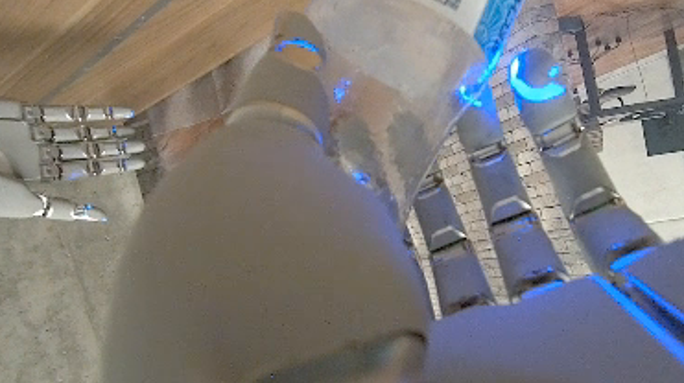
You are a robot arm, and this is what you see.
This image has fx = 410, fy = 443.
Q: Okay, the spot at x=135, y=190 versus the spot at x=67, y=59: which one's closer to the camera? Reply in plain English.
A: Of the spot at x=135, y=190 and the spot at x=67, y=59, the shallower in depth is the spot at x=67, y=59.
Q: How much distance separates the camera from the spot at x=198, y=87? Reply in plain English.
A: The image puts the spot at x=198, y=87 at a depth of 37.2 inches.
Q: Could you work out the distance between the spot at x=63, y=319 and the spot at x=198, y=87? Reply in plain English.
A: In the real scene, the spot at x=63, y=319 and the spot at x=198, y=87 are separated by 22.2 inches, point to point.
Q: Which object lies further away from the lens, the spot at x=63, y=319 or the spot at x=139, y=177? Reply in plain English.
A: Between the spot at x=63, y=319 and the spot at x=139, y=177, the greater distance from the camera belongs to the spot at x=139, y=177.
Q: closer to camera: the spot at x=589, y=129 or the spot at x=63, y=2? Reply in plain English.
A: Of the spot at x=589, y=129 and the spot at x=63, y=2, the shallower in depth is the spot at x=63, y=2.
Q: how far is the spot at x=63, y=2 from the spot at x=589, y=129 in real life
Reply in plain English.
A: The vector from the spot at x=589, y=129 to the spot at x=63, y=2 has a length of 28.8 inches.
